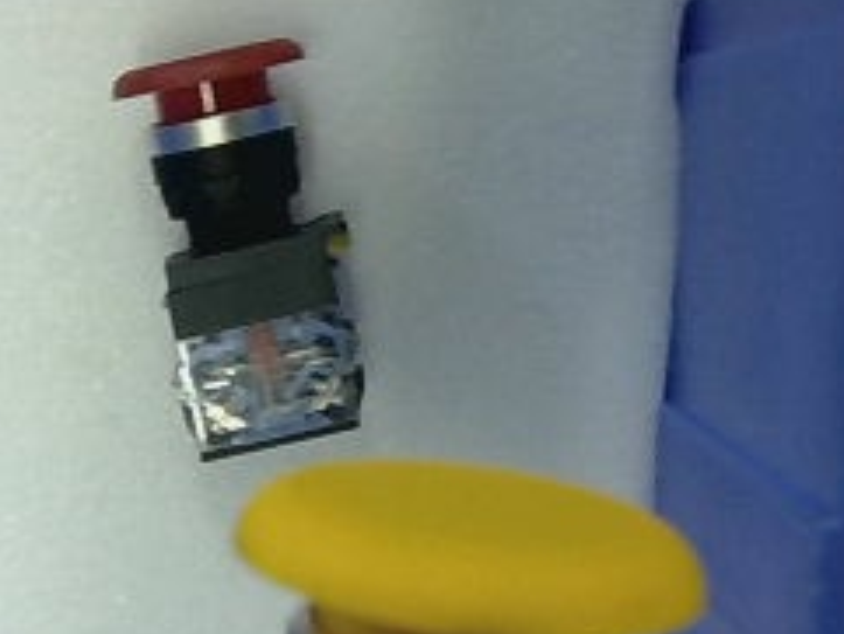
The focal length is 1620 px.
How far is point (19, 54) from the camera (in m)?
0.339
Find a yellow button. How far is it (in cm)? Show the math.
Location: (460, 551)
Opposite edges: (239, 527), (702, 578)
Size in pixels = sqrt((702 - 239)^2 + (578 - 527)^2) = 466 px
Actual size: about 4.0 cm
Depth = focal length * actual size / size in pixels = 1620 * 4.0 / 466 = 13.9 cm
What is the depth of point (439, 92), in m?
0.338
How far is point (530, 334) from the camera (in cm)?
34.3
